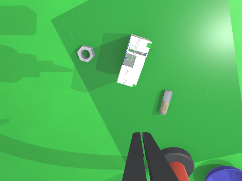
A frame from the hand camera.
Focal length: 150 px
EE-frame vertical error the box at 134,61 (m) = 0.040 up
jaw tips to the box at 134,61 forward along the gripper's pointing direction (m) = 0.108
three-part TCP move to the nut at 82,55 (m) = 0.091 to the left, then 0.040 up, then 0.178 forward
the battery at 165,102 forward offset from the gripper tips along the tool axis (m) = 0.169
